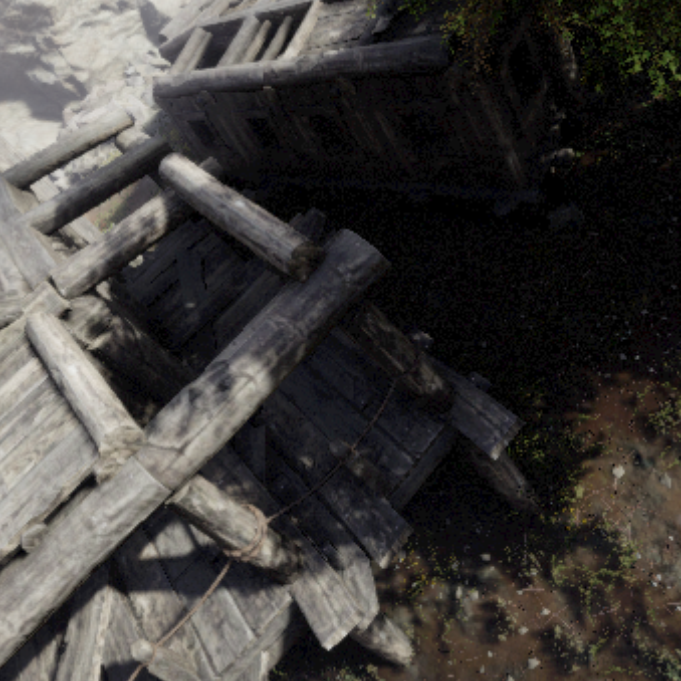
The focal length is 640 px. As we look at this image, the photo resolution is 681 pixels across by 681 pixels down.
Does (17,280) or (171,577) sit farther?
(171,577)

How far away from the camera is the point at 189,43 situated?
50.5 ft

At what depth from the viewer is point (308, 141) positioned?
524 inches

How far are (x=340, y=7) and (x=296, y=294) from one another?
29.0 ft

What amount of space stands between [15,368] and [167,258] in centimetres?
559

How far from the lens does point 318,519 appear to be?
7.58m

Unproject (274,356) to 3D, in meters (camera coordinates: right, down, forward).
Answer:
(-0.64, 0.12, 5.96)

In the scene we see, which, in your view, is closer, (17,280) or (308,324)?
(308,324)

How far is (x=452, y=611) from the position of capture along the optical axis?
29.4 feet

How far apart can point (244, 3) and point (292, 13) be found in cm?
261

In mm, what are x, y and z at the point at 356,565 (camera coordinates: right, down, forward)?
(98, 2249, 7168)

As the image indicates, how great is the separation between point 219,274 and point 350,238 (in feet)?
16.7

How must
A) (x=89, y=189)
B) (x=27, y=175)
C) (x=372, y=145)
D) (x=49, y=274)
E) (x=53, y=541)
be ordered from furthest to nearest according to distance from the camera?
(x=372, y=145), (x=27, y=175), (x=89, y=189), (x=49, y=274), (x=53, y=541)

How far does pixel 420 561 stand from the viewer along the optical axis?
9.44 m

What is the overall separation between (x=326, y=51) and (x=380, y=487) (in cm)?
842

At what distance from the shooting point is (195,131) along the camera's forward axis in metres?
15.6

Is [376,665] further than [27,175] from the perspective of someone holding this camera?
No

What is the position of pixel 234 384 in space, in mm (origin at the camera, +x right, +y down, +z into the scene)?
(-998, 374, 5903)

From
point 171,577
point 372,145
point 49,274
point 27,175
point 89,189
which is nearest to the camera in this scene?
point 49,274

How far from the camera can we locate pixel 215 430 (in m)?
5.91

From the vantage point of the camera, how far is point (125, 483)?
5.77 metres

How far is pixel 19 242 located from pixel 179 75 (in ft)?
26.7

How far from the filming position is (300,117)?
12.7 meters
